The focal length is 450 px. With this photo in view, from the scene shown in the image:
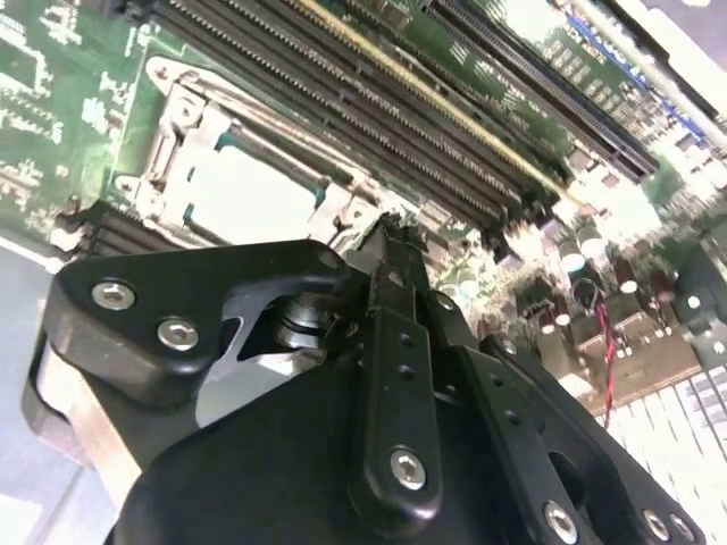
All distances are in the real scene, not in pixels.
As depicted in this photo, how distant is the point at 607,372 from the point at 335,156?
0.145 m

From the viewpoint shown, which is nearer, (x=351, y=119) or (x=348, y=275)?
(x=348, y=275)

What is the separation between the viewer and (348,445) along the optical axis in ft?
0.228

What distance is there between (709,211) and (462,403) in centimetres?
13.3

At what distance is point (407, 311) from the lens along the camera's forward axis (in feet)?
0.353

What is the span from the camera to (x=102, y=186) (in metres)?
0.186

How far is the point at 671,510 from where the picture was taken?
80 mm

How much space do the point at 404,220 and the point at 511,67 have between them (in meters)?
0.069

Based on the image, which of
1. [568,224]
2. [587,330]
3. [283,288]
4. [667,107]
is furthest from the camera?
[587,330]

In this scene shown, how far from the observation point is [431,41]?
13.2 cm

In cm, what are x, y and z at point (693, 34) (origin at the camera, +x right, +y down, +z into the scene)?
(4.7, -3.3, 6.3)

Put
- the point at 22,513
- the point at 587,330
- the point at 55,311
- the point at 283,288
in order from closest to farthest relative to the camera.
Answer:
the point at 55,311, the point at 283,288, the point at 587,330, the point at 22,513

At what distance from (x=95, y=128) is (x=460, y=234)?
0.144 metres

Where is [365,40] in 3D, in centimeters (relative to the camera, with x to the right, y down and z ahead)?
(0.1, -6.8, 13.3)

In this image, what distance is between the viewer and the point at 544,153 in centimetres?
15.2

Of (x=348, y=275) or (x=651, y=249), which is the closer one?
(x=348, y=275)

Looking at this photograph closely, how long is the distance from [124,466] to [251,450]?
0.059 ft

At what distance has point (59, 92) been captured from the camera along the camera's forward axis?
6.24 inches

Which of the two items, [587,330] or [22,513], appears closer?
[587,330]

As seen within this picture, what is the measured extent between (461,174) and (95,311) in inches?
4.89

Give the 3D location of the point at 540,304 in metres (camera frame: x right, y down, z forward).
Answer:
(0.074, 0.014, 0.187)

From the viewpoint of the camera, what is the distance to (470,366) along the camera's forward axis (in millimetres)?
92

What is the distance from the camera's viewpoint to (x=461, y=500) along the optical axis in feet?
0.224
